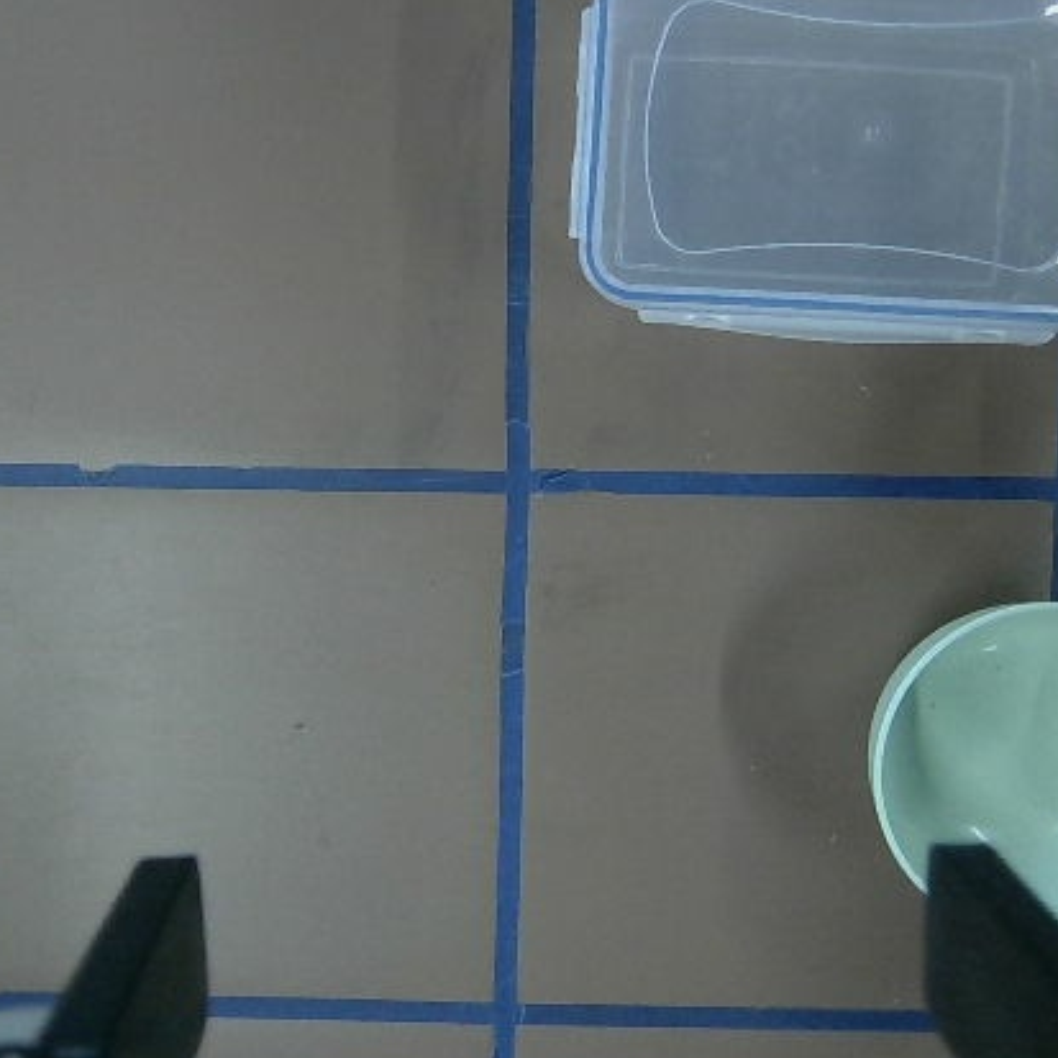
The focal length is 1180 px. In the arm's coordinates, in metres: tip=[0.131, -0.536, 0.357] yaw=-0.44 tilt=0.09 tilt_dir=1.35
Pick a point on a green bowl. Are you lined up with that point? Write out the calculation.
Green bowl: at (1041, 731)
Spot straight below the gripper: (517, 577)
Gap right in the picture ≈ 0.227 m
Gap up in the picture ≈ -0.070 m
Picture right, in the arm's axes = (cos(yaw), sin(yaw)) = (cos(-0.44), sin(-0.44)) = (0.905, -0.426)
Picture up, in the arm's axes = (-sin(yaw), cos(yaw)) = (0.426, 0.905)
Move = gap right × picture right + gap up × picture up = 0.227 × (0.905, -0.426) + (-0.070) × (0.426, 0.905) = (0.176, -0.160) m
Goal = tip + move = (0.131, -0.536) + (0.176, -0.160) = (0.307, -0.696) m
Length of the move = √(0.176² + (-0.160)²) = 0.238 m
Lined up (within 0.02 m)? 0.238 ≥ 0.02, so no
